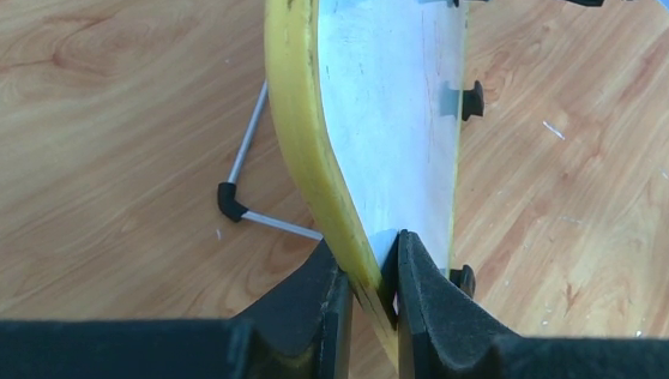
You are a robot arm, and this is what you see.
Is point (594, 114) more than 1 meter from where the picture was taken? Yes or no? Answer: no
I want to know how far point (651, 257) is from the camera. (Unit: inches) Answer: 17 inches
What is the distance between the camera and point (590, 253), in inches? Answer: 16 inches
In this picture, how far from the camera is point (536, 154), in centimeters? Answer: 44 centimeters
